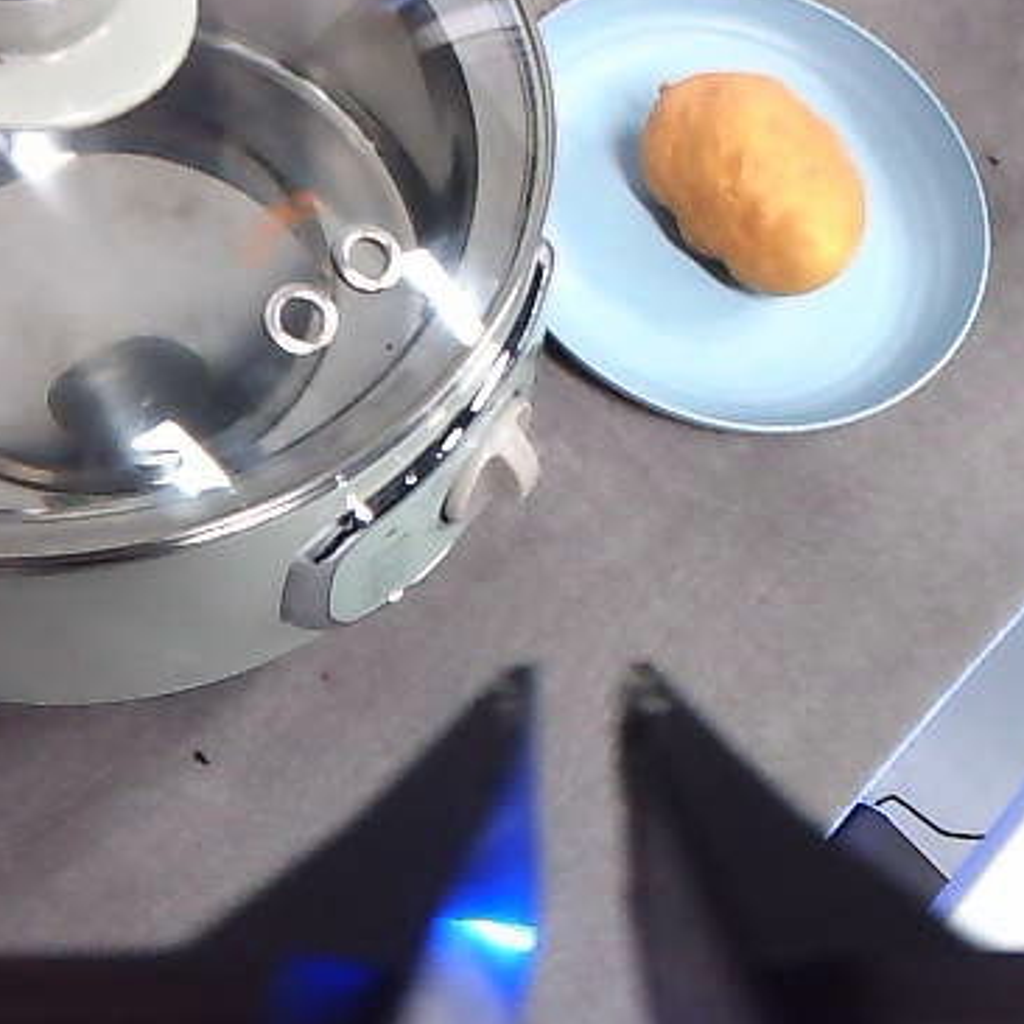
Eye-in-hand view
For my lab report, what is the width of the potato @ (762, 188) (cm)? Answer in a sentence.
The span of the potato @ (762, 188) from edge to edge is 6.5cm.
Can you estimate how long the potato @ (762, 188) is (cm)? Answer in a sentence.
The estimate for the length of the potato @ (762, 188) is 9.0cm.
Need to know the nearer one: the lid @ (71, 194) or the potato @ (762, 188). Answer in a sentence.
In the comparison between the lid @ (71, 194) and the potato @ (762, 188), the closer to the camera is the lid.
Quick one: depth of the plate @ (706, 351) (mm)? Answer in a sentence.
Relative to the camera, the plate @ (706, 351) sits at a depth of 465mm.
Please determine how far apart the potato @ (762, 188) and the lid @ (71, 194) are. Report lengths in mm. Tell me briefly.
Straight-line distance, the potato @ (762, 188) to the lid @ (71, 194): 223mm.
